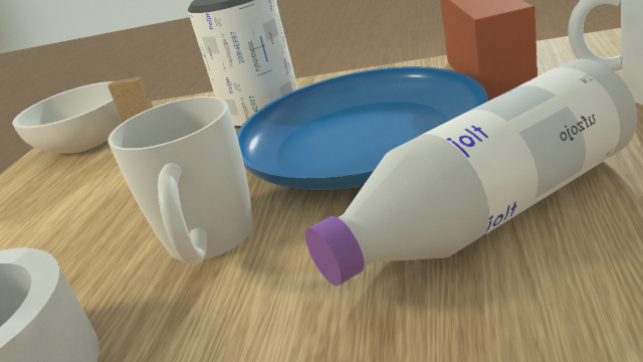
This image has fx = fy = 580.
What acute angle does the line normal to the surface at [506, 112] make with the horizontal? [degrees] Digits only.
76

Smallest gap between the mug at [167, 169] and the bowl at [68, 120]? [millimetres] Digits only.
182

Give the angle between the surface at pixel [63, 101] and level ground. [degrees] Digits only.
84

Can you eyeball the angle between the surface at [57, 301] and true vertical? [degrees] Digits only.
0

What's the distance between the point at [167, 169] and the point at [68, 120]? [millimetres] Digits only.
262

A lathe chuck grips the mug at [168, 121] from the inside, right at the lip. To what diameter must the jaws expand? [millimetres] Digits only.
66

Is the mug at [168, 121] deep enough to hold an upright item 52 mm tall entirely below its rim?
Yes

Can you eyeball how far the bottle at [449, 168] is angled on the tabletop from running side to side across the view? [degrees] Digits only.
32

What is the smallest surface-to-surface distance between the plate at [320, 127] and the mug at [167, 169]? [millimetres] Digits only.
12

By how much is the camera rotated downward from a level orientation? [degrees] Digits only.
28

